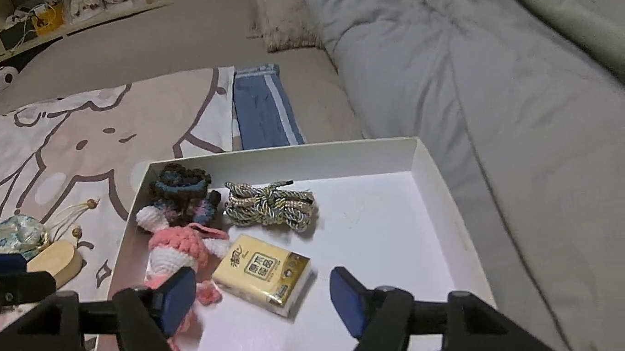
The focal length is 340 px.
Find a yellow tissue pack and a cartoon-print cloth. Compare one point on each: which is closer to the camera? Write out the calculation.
Yellow tissue pack: at (263, 274), depth: about 29.0 cm
Cartoon-print cloth: at (43, 146), depth: about 51.7 cm
Depths: 29.0 < 51.7
Answer: yellow tissue pack
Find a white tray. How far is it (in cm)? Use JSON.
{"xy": [384, 230], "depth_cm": 34.0}
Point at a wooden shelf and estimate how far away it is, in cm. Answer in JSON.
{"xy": [30, 4], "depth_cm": 101.1}
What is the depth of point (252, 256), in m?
0.304
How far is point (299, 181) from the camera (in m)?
0.397
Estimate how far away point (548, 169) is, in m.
0.220
